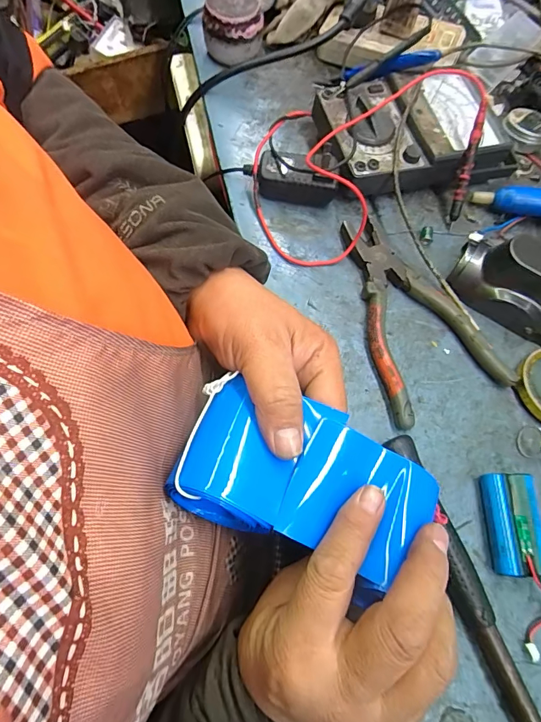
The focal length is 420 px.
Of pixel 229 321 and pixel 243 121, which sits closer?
pixel 229 321

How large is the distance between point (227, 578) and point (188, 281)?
18.8cm

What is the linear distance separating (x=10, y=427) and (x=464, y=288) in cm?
35.7

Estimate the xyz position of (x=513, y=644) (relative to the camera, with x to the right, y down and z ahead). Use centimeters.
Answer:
(16.1, 18.8, 27.9)

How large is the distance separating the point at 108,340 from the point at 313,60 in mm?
477

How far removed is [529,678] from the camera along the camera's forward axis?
271mm

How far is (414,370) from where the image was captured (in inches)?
13.76

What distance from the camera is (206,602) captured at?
250 millimetres

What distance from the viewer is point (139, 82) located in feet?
2.140

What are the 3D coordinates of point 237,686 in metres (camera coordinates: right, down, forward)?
(-0.017, 0.170, 0.220)

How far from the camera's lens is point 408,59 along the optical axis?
0.408m

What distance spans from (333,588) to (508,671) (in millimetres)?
155

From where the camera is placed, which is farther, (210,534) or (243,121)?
(243,121)

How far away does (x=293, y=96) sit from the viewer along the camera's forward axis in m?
0.457

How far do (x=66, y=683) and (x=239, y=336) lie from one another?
160 mm

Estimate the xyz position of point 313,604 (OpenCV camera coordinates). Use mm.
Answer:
(20, 113, 196)

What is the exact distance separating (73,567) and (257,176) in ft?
1.135

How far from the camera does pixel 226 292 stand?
0.253m

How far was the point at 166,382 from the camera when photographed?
223 mm

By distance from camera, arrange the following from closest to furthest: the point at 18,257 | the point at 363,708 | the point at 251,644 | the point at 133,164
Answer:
1. the point at 18,257
2. the point at 363,708
3. the point at 251,644
4. the point at 133,164

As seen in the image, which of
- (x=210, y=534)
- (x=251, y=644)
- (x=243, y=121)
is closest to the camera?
(x=251, y=644)

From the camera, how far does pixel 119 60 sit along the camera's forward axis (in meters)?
0.623

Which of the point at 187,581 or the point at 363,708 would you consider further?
the point at 187,581
